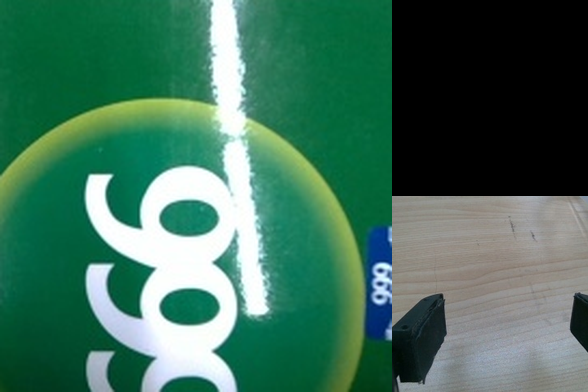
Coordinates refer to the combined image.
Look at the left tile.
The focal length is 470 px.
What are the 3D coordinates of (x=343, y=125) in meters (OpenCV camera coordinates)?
(0.020, -0.010, 0.071)

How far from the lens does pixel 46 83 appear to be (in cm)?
6.1

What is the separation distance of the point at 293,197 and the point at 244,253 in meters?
0.010

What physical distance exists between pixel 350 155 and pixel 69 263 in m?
0.042

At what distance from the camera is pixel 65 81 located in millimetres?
62

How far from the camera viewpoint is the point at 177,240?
0.065 m

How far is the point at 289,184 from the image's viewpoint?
0.069 metres

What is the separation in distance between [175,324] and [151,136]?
26 mm

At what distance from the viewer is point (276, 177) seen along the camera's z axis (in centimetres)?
6.8

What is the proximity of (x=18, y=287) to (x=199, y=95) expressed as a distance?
36 millimetres

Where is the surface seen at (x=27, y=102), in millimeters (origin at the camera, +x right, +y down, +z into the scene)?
(-23, -13, 61)

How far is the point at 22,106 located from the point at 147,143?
0.018 metres

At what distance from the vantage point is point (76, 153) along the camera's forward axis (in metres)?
0.062

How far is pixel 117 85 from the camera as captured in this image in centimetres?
6.3

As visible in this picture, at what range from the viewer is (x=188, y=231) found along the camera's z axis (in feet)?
0.214

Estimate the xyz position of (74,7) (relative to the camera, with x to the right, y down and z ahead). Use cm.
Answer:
(-1.6, -2.5, 6.1)

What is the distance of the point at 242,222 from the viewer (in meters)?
0.067
